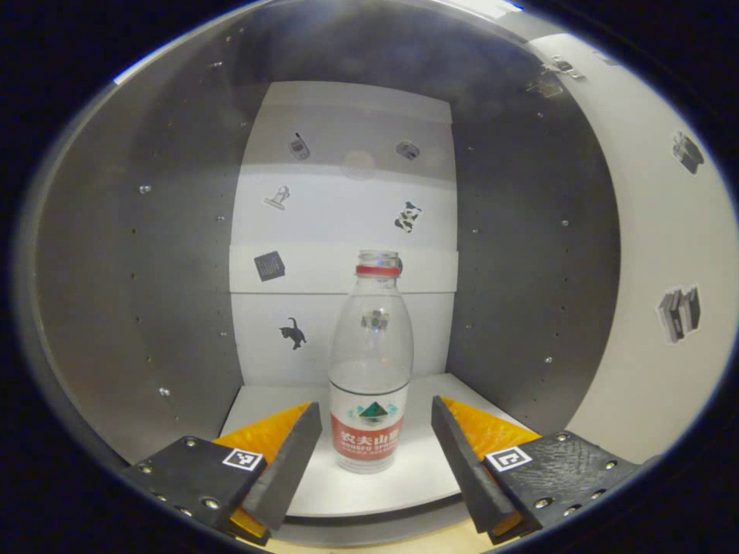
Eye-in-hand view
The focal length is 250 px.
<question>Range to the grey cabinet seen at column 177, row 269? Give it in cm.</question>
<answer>Roughly 16.9 cm.</answer>
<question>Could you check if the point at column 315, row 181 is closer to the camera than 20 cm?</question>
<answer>No</answer>
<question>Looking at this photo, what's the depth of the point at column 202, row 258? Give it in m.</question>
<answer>The point at column 202, row 258 sits about 0.224 m away.</answer>
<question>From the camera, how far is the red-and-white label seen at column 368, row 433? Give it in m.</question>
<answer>The depth is 0.151 m.</answer>
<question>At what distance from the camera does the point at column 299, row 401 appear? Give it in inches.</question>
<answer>About 11.8 in from the camera.</answer>
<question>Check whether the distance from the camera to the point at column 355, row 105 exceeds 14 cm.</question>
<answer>Yes</answer>
